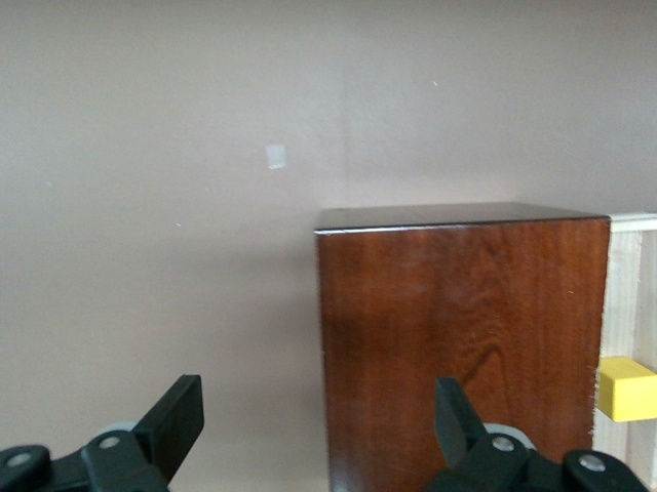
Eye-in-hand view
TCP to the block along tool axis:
23.6 cm
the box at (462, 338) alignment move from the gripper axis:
right by 12.8 cm and down by 3.4 cm
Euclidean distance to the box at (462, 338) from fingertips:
23.3 cm
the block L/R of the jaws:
right
